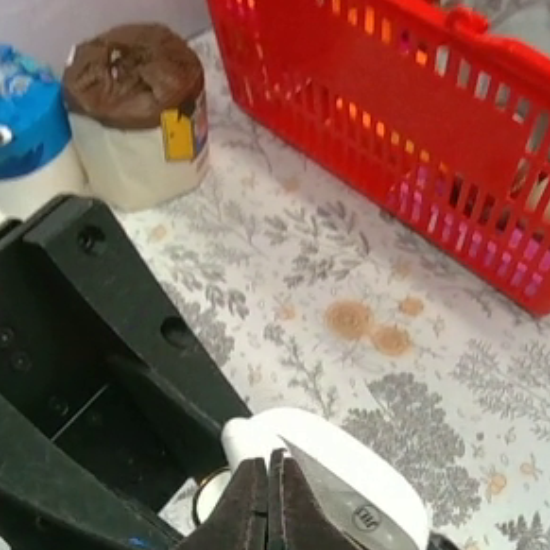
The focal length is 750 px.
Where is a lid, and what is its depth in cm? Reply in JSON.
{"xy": [135, 72], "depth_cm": 59.8}
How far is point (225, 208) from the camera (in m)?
0.69
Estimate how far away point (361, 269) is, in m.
0.65
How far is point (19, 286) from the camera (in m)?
0.20
